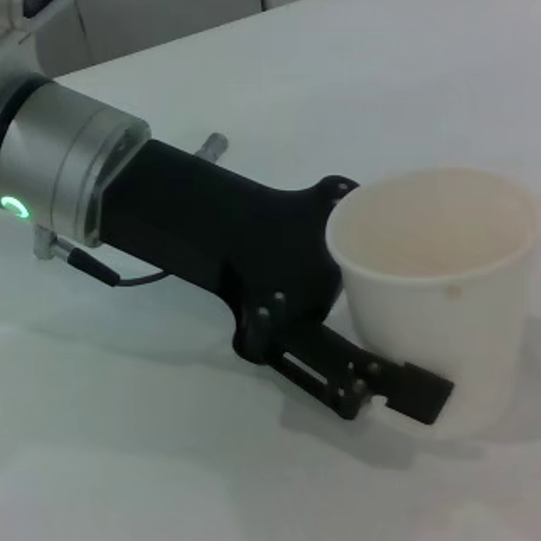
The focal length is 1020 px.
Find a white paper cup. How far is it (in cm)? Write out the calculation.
Location: (432, 246)
Edge pixels: (344, 282), (525, 315)
Size in pixels = √((525 - 344)² + (315 - 282)²) = 184 px
Real size ≈ 6.6 cm
Depth = focal length · real size / size in pixels = 1020 · 6.6 / 184 = 36.6 cm
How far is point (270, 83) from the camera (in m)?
0.68
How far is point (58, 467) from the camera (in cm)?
42.8
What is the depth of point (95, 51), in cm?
185.9
